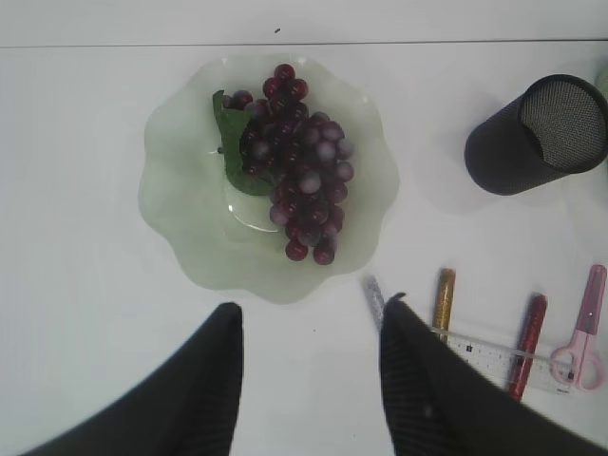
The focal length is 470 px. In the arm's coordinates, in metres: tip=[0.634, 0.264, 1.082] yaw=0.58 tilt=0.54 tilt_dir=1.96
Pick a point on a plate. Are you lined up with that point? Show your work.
Plate: at (220, 235)
Going straight down, the gripper lands at: (270, 304)
Error right in the picture ≈ -0.046 m
Error up in the picture ≈ 0.060 m
Picture right, in the arm's axes = (cos(yaw), sin(yaw)) = (cos(0.58), sin(0.58)) = (0.836, 0.548)
Picture up, in the arm's axes = (-sin(yaw), cos(yaw)) = (-0.548, 0.836)
Move = error right × picture right + error up × picture up = -0.046 × (0.836, 0.548) + 0.060 × (-0.548, 0.836) = (-0.071, 0.025) m
Goal = tip + move = (0.634, 0.264) + (-0.071, 0.025) = (0.563, 0.289) m
Distance to move = √((-0.071)² + 0.025²) = 0.075 m
Lined up (within 0.02 m)? 0.075 ≥ 0.02, so no
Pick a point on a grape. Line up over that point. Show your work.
Grape: at (296, 252)
Going straight down, the gripper lands at: (270, 304)
Error right in the picture ≈ 0.020 m
Error up in the picture ≈ 0.041 m
Picture right, in the arm's axes = (cos(yaw), sin(yaw)) = (cos(0.58), sin(0.58)) = (0.836, 0.548)
Picture up, in the arm's axes = (-sin(yaw), cos(yaw)) = (-0.548, 0.836)
Move = error right × picture right + error up × picture up = 0.020 × (0.836, 0.548) + 0.041 × (-0.548, 0.836) = (-0.006, 0.045) m
Goal = tip + move = (0.634, 0.264) + (-0.006, 0.045) = (0.628, 0.309) m
Distance to move = √((-0.006)² + 0.045²) = 0.045 m
Lined up before moving (within 0.02 m)? 0.045 ≥ 0.02, so no
